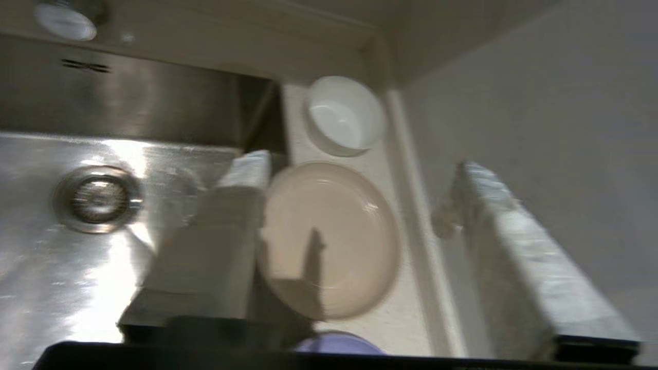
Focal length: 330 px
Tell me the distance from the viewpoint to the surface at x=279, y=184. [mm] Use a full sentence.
Measured from the camera, the surface at x=279, y=184 is 416 millimetres away.
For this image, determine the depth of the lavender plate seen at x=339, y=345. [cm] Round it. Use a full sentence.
The z-distance from the camera to the lavender plate seen at x=339, y=345 is 36 centimetres.
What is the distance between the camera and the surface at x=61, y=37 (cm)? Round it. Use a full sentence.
Looking through the camera, the surface at x=61, y=37 is about 39 centimetres away.
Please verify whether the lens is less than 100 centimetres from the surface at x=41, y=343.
yes
